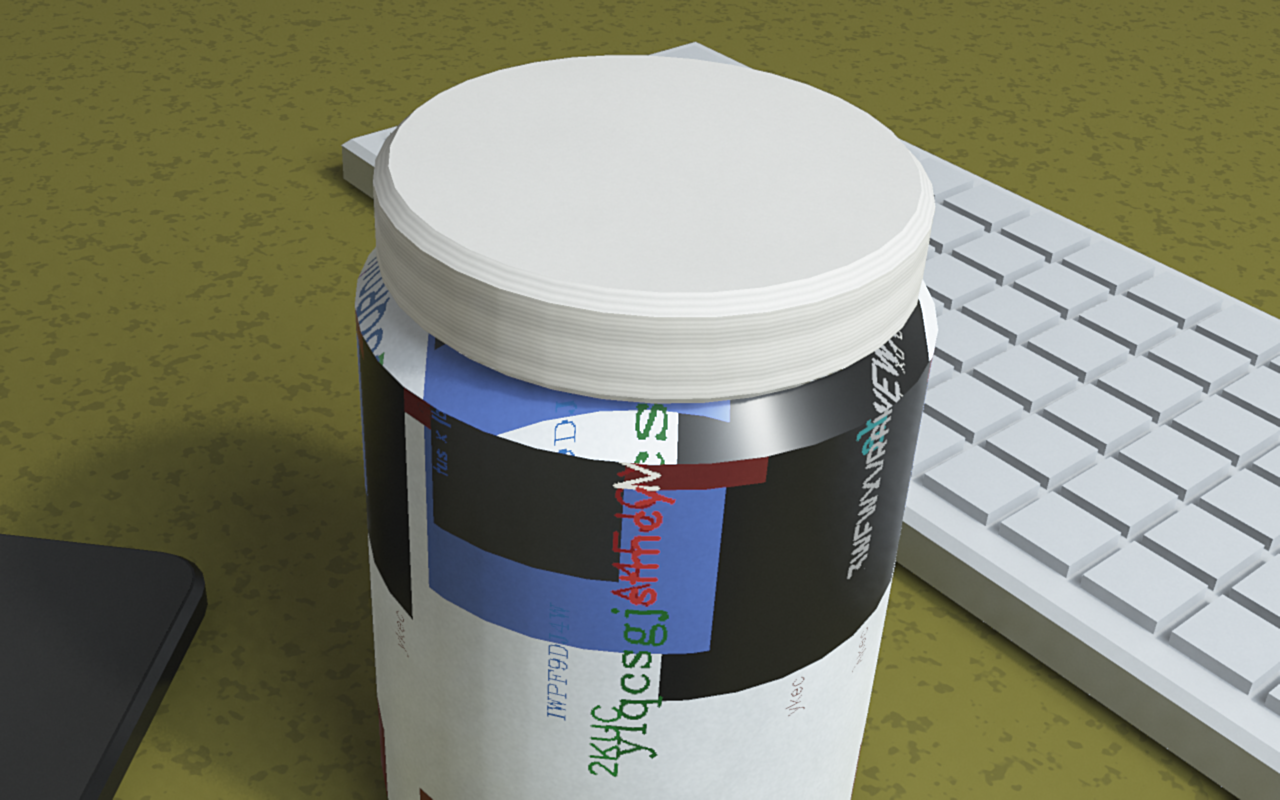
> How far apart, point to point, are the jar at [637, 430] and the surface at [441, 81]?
0.338 m
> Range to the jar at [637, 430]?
0.184 m
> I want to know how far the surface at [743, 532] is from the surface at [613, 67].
0.075 m
